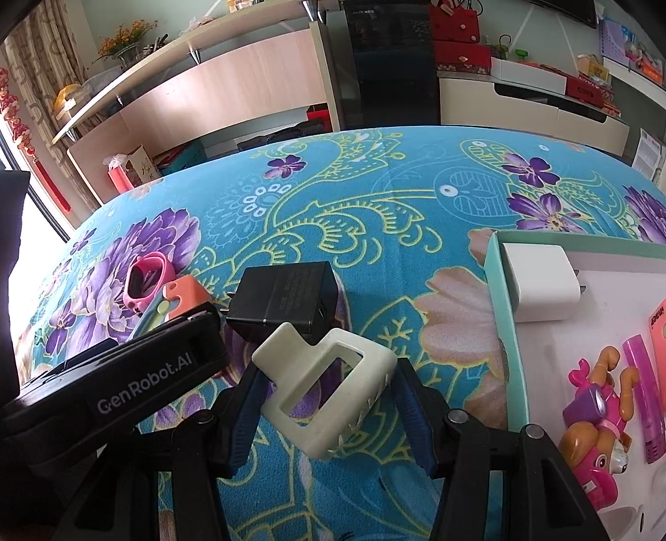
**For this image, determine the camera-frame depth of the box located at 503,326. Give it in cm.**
10.8cm

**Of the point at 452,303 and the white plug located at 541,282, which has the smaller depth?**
the white plug located at 541,282

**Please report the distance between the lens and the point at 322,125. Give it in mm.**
1143mm

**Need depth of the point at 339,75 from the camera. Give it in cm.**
111.1cm

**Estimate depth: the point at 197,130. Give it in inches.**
47.9in

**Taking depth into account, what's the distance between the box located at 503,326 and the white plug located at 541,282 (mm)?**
31mm

